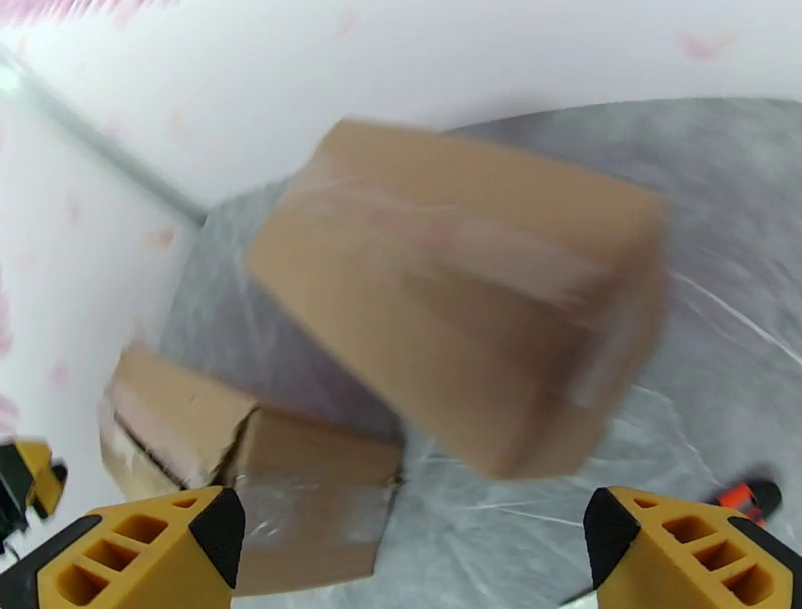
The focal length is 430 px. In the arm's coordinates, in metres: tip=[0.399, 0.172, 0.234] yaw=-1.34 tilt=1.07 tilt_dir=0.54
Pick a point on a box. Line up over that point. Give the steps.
Box: pixel (482, 279)
Where the gripper would land: (568, 506)
Gap right in the picture ≈ 0.003 m
Gap up in the picture ≈ 0.091 m
Picture right, in the arm's axes = (cos(yaw), sin(yaw)) = (cos(-1.34), sin(-1.34)) = (0.229, -0.973)
Picture up, in the arm's axes = (-sin(yaw), cos(yaw)) = (0.973, 0.229)
Move = gap right * picture right + gap up * picture up = 0.003 * (0.229, -0.973) + 0.091 * (0.973, 0.229) = (0.089, 0.018) m
New position = tip + move = (0.399, 0.172) + (0.089, 0.018) = (0.488, 0.190) m
Length of the move = sqrt(0.089^2 + 0.018^2) = 0.091 m
Lined up before moving (within 0.02 m)? 0.091 >= 0.02, so no
